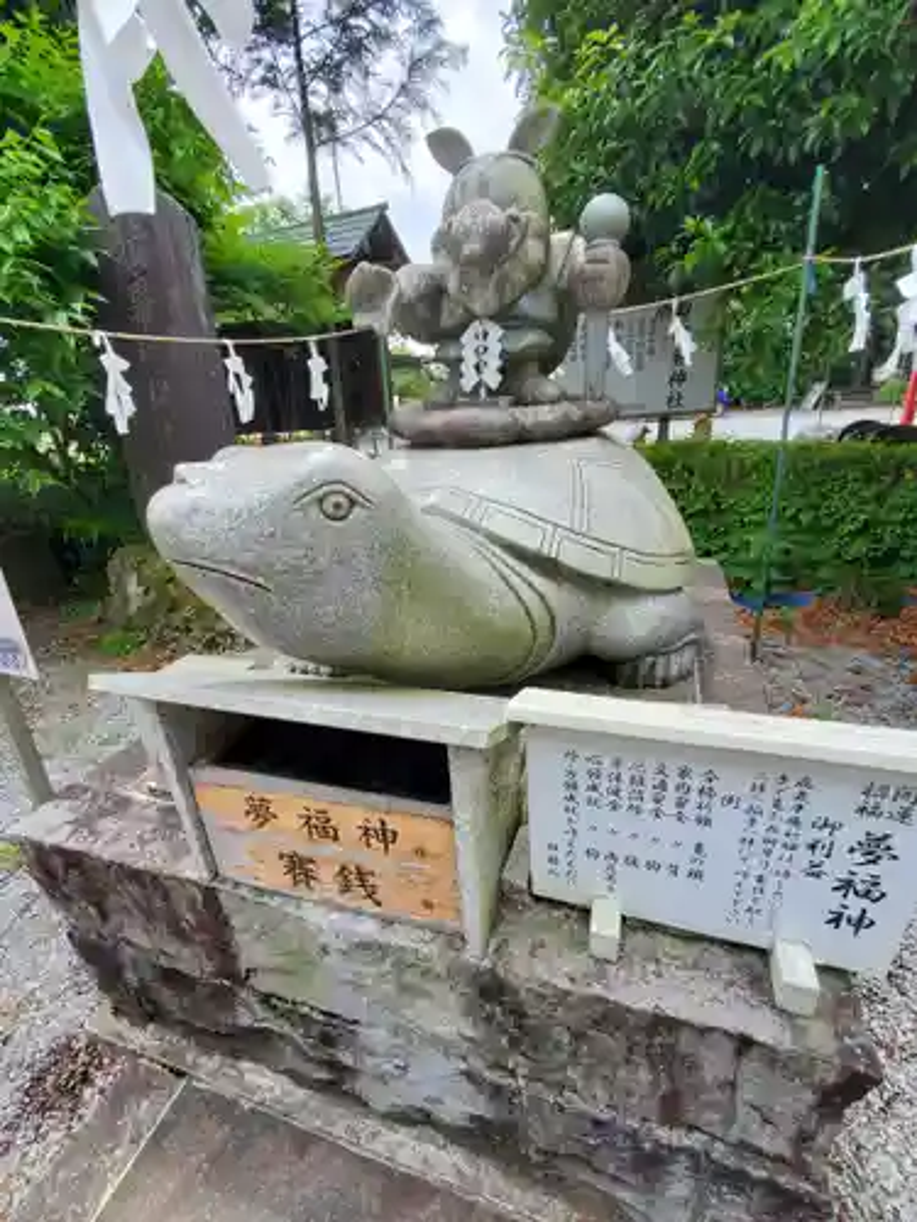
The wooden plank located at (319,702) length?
54.6cm.
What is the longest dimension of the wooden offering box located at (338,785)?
64.5cm.
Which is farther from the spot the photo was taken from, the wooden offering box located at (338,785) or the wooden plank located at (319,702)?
The wooden offering box.
